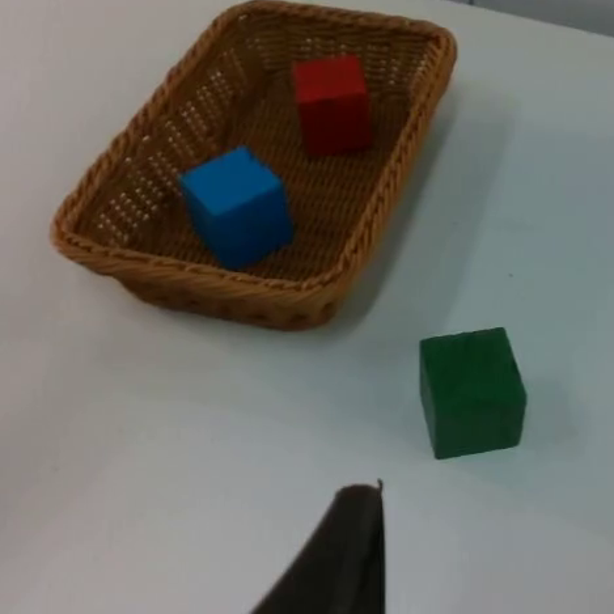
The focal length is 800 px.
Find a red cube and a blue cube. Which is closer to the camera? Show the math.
Red cube: pixel (333, 97), depth ~ 56.4 cm
Blue cube: pixel (237, 202), depth ~ 49.7 cm
Compare the depths: 49.7 < 56.4
Answer: blue cube
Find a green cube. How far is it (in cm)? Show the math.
Pixel: (473, 388)
Endpoints: (463, 334), (482, 450)
Size in pixels = sqrt((482 - 463)**2 + (450 - 334)**2) = 118 px
True size ~ 6.5 cm
Distance from the camera = focal length * true size / size in pixels = 800 * 6.5 / 118 = 44.1 cm
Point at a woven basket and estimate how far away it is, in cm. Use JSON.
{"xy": [225, 97], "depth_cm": 62.5}
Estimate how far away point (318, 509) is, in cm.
42.9
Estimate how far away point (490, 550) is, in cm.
41.2
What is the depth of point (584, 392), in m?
0.47
